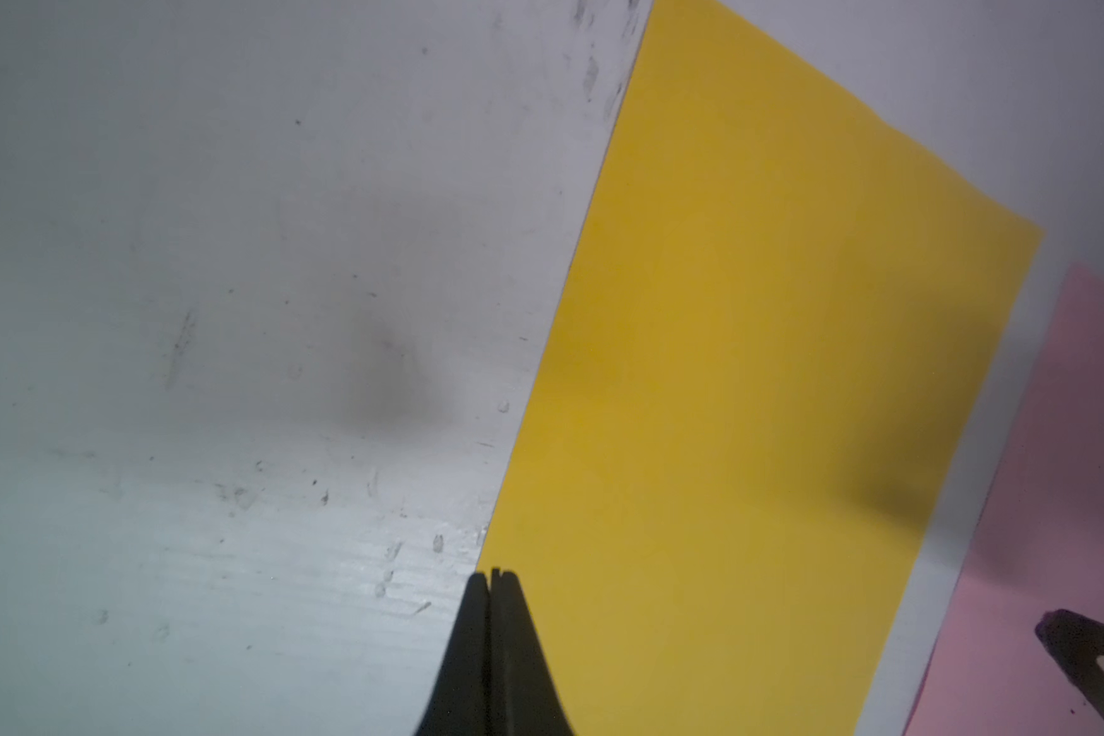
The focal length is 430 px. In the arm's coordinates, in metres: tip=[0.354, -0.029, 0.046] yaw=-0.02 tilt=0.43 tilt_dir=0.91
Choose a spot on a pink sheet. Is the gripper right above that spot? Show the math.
Pink sheet: at (997, 687)
Where the gripper would land: (461, 504)
Error right in the picture ≈ 0.296 m
Error up in the picture ≈ -0.140 m
Picture right, in the arm's axes = (cos(yaw), sin(yaw)) = (cos(-0.02), sin(-0.02)) = (1.000, -0.020)
Picture up, in the arm's axes = (-sin(yaw), cos(yaw)) = (0.020, 1.000)
Move = error right × picture right + error up × picture up = 0.296 × (1.000, -0.020) + (-0.140) × (0.020, 1.000) = (0.293, -0.146) m
Goal = tip + move = (0.354, -0.029) + (0.293, -0.146) = (0.647, -0.175) m
Length of the move = √(0.293² + (-0.146)²) = 0.327 m
Lined up (within 0.02 m)? 0.327 ≥ 0.02, so no
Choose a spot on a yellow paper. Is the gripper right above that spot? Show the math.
Yellow paper: at (799, 271)
Where the gripper would land: (461, 504)
Error right in the picture ≈ 0.129 m
Error up in the picture ≈ 0.070 m
Picture right, in the arm's axes = (cos(yaw), sin(yaw)) = (cos(-0.02), sin(-0.02)) = (1.000, -0.020)
Picture up, in the arm's axes = (-sin(yaw), cos(yaw)) = (0.020, 1.000)
Move = error right × picture right + error up × picture up = 0.129 × (1.000, -0.020) + 0.070 × (0.020, 1.000) = (0.130, 0.067) m
Goal = tip + move = (0.354, -0.029) + (0.130, 0.067) = (0.484, 0.038) m
Length of the move = √(0.130² + 0.067²) = 0.146 m
Lined up (within 0.02 m)? 0.146 ≥ 0.02, so no
